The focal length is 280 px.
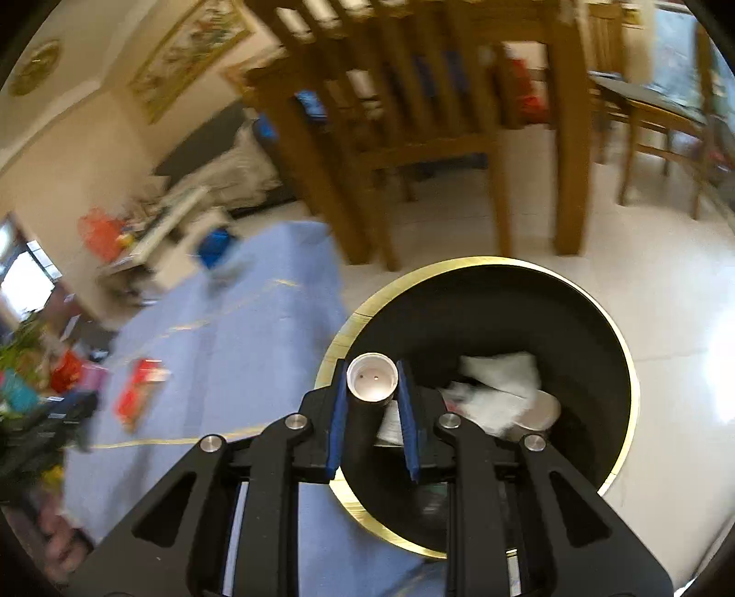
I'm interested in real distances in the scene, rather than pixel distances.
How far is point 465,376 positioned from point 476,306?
0.411ft

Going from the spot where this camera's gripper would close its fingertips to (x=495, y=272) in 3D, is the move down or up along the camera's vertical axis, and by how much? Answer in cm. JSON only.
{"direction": "up", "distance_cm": 5.8}

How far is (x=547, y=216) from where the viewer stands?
2.704 ft

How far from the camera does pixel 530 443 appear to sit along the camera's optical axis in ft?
0.218

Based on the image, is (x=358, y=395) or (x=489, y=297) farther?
(x=489, y=297)

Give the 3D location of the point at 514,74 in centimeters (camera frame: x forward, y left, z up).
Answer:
(109.6, -83.4, 128.7)

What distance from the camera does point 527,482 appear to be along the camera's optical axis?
0.055 m

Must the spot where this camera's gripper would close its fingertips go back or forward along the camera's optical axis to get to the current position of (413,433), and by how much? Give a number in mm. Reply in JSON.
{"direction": "back", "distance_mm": 51}

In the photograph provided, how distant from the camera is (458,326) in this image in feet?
0.983

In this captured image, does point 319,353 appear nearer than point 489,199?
Yes

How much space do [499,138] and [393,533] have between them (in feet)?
2.170

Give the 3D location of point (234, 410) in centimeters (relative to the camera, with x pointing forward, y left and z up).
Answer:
(19.4, 10.8, -9.1)

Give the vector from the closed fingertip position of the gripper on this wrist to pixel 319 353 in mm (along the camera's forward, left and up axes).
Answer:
(115, 46, -15)

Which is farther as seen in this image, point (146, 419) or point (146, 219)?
point (146, 219)

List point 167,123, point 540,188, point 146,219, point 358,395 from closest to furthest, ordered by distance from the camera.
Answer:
point 358,395 → point 540,188 → point 146,219 → point 167,123

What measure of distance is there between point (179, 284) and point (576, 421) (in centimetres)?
57.3

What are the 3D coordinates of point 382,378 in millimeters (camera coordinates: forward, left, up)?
(122, -5, -36)

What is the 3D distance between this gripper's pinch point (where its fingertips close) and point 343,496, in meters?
0.095

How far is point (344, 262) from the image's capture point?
103.4 centimetres

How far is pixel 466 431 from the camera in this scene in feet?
0.246

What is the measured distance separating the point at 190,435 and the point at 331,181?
726mm

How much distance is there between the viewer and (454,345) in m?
0.323

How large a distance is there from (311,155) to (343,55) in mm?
311

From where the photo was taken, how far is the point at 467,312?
0.933 ft

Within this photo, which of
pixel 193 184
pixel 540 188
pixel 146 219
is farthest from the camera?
pixel 193 184

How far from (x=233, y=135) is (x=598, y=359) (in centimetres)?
261.5

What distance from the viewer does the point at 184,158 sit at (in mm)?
2215
